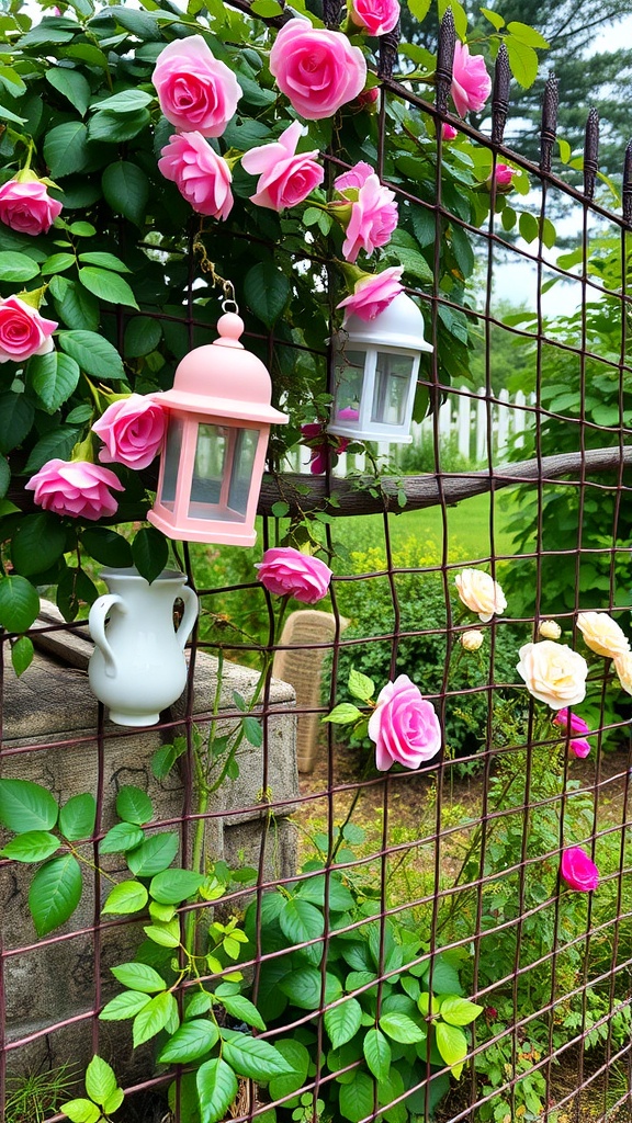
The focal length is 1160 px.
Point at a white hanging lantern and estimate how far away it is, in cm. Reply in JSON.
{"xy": [377, 373], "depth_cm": 129.1}
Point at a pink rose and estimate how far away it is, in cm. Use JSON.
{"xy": [316, 68], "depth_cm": 110.8}
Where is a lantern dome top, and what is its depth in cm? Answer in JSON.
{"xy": [224, 379], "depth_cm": 111.7}
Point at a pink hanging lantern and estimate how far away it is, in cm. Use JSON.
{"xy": [215, 442], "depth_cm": 113.7}
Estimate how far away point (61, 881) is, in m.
1.170
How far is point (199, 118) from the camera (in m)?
1.077
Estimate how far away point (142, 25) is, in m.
1.191
